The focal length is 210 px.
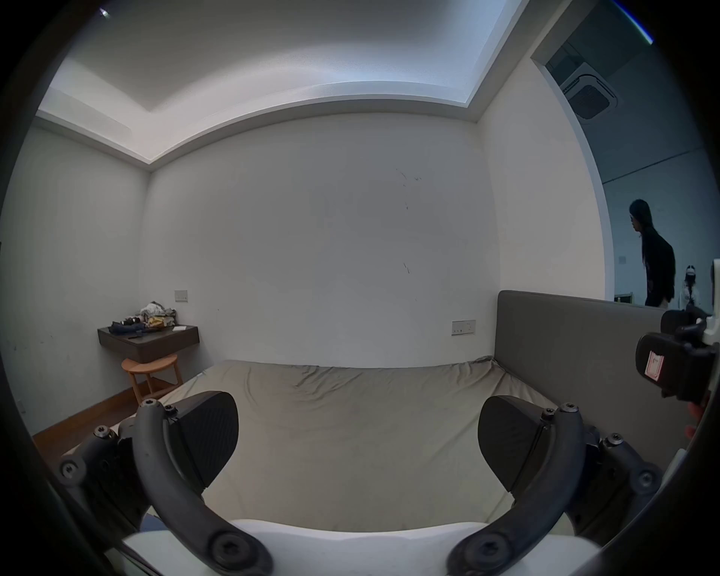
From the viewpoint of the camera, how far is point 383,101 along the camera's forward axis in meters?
1.142

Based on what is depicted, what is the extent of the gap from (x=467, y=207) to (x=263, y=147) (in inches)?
61.92

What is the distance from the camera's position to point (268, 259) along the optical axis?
53.10 inches

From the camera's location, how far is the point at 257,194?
4.364 ft

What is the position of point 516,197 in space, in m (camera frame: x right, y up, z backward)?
(0.968, 0.569, -1.016)

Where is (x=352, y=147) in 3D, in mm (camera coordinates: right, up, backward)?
(-57, 996, -1289)

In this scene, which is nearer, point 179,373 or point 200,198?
point 179,373

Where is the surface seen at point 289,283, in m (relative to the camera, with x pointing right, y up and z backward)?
(-0.464, 0.035, -1.351)

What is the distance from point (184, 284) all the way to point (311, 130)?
5.207ft

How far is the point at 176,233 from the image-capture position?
1367 mm

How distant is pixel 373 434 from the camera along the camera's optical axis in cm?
70.3

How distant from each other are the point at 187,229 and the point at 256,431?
1.638m

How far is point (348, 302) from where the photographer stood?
134.2 cm

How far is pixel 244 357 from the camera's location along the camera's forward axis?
1390mm

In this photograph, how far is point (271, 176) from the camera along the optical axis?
4.334 feet

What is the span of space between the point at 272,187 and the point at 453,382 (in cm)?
171.3

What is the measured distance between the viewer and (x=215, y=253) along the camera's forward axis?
4.468 ft

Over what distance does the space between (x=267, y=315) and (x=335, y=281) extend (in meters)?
0.527

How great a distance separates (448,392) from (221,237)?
1793 mm
